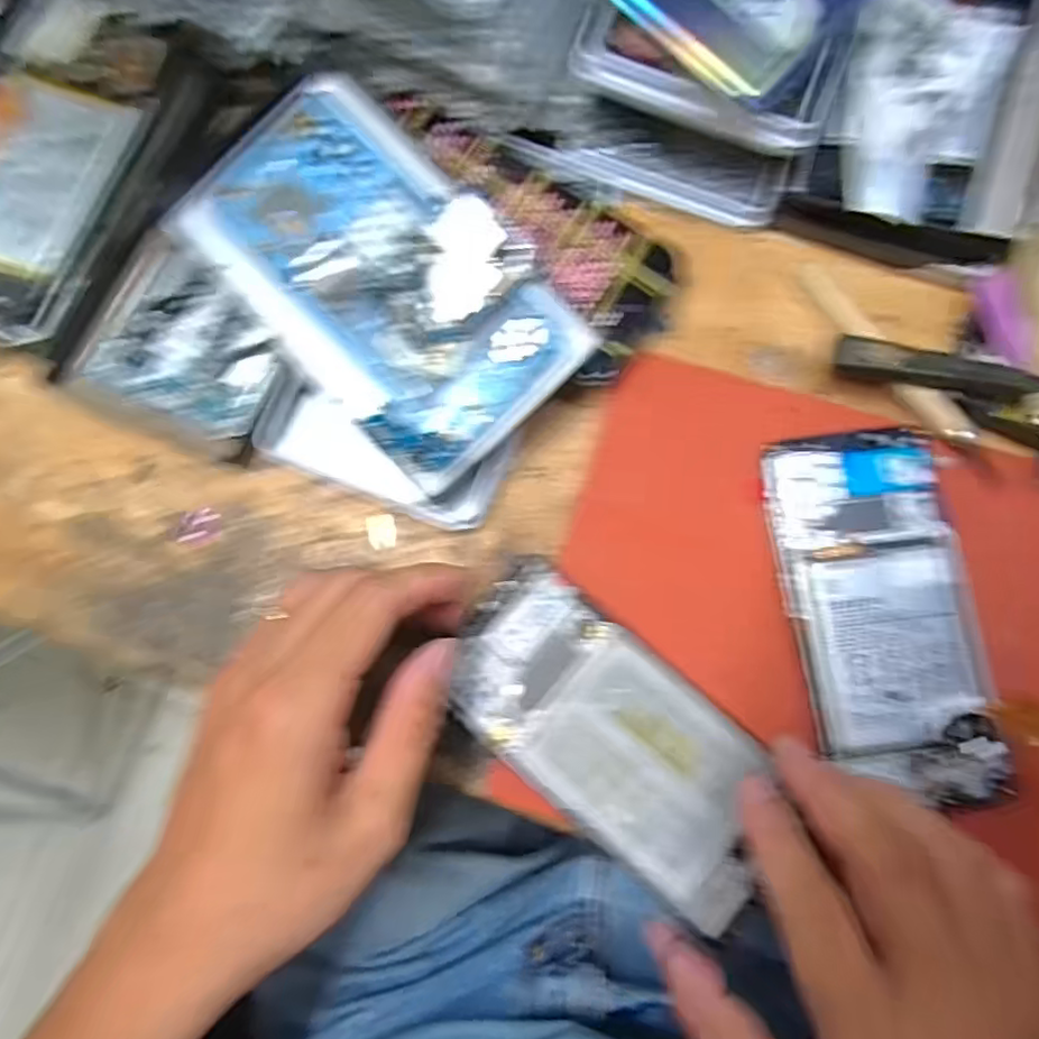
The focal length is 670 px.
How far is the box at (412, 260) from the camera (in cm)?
28.2
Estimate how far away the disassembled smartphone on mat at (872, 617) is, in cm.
27.5
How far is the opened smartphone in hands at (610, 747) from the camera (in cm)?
26.8
